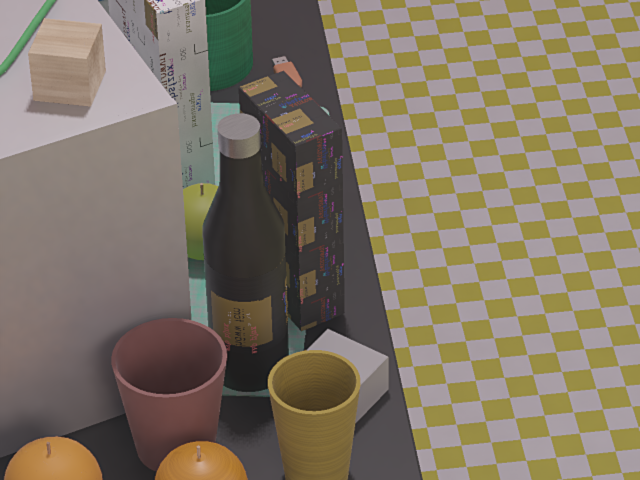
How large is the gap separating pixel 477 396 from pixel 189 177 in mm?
922

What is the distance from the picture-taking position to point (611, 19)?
137.56 inches

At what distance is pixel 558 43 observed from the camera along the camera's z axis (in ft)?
11.333

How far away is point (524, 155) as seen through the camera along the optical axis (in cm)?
327.2

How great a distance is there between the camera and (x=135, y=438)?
1851 millimetres

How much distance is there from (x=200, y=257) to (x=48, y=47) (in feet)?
1.088

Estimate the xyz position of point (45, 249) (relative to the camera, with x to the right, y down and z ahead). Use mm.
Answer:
(-191, 7, 1773)

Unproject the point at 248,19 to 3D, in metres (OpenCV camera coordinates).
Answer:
(-0.062, -0.190, 2.195)

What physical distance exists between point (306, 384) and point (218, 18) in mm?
446

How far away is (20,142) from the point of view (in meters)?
1.721

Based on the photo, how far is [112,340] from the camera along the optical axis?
1856 millimetres

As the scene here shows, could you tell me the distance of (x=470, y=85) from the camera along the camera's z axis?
338.6 cm

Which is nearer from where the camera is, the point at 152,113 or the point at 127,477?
the point at 152,113

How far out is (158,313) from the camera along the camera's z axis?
6.105 ft

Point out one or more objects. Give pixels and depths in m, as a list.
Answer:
- box (303, 192): 1.883 m
- cube (67, 62): 1.727 m

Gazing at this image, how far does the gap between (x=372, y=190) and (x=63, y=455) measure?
4.832 ft

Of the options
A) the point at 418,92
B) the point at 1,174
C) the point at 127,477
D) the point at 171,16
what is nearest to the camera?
the point at 1,174

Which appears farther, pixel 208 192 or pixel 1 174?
pixel 208 192
